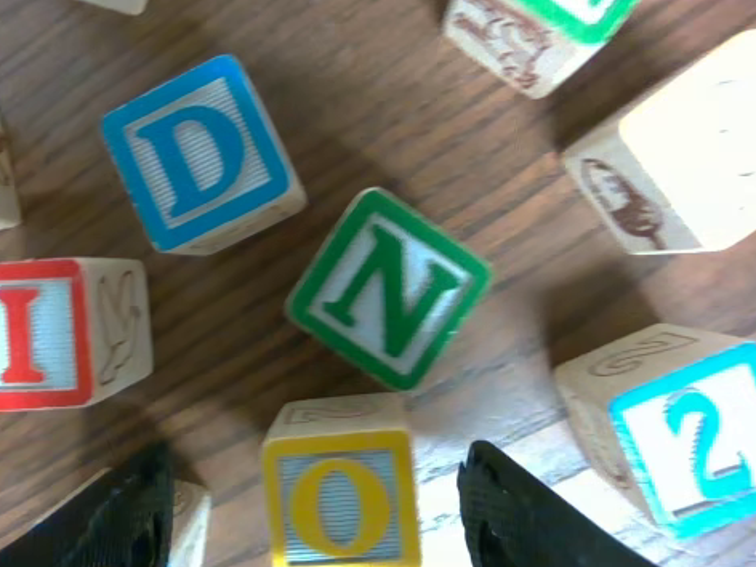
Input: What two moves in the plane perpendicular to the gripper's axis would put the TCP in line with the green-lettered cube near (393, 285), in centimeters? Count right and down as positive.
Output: (1.6, -2.9)
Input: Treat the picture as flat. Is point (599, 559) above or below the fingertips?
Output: below
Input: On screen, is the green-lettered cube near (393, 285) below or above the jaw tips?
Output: above
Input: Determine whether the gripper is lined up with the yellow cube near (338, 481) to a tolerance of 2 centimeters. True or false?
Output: true
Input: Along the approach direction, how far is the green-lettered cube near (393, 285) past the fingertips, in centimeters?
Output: 1.8
